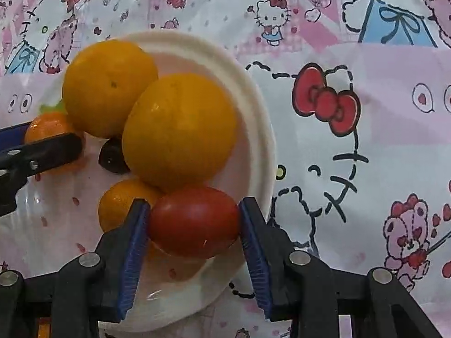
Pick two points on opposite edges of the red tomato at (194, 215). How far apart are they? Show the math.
Actual size ~ 3.0 cm
Edges: (190, 257), (198, 186)
Size in pixels = sqrt((198 - 190)**2 + (257 - 186)**2) = 71 px
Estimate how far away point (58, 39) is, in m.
0.24
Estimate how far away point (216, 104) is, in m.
0.13
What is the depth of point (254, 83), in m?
0.15
